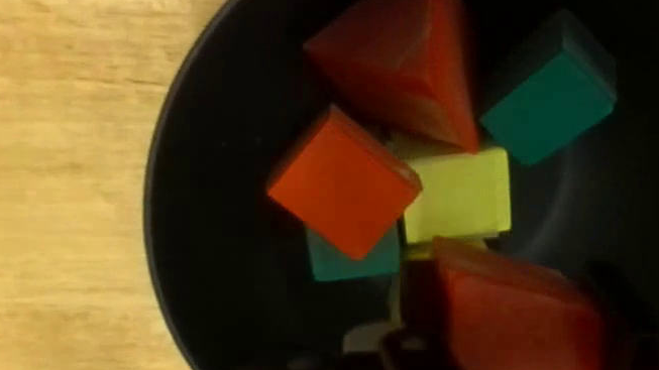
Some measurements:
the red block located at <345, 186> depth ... 19.7 centimeters
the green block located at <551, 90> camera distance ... 20.9 centimeters
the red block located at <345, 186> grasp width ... 3.3 centimeters
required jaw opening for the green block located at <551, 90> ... 4.1 centimeters
